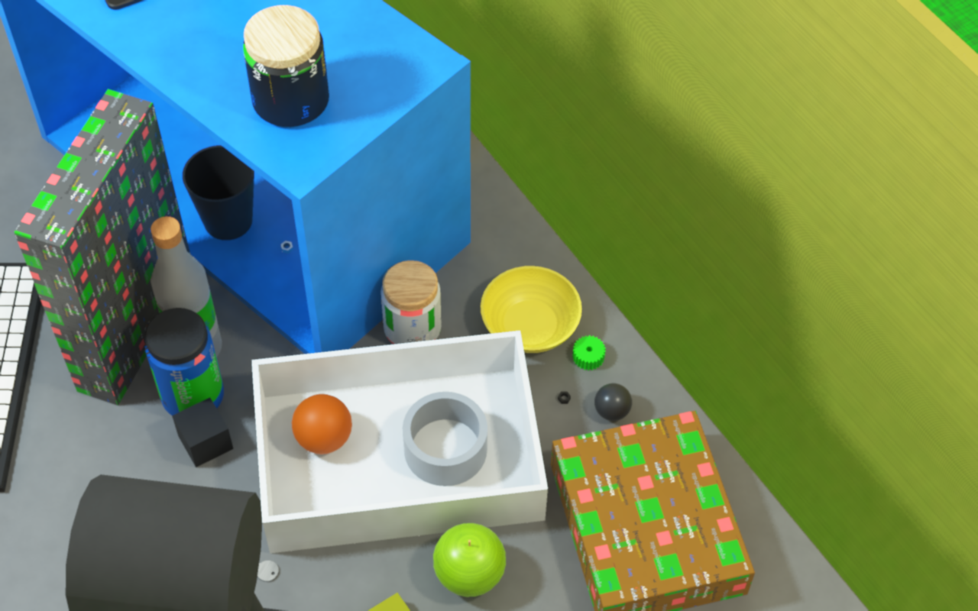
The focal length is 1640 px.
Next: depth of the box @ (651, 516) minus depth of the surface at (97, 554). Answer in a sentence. My estimate is 0.56 metres.
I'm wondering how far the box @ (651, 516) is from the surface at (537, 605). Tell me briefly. Roughly 0.15 metres.
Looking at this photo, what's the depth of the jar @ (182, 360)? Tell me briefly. Around 1.75 metres.
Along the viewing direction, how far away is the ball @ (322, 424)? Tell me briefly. 1.78 metres, roughly.
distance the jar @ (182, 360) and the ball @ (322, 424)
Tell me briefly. 0.16 metres
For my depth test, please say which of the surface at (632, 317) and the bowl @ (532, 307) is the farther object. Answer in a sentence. My answer is the surface at (632, 317).
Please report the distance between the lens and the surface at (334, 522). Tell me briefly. Roughly 1.72 metres.
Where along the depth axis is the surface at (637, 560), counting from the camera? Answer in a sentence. It's 1.70 metres away.
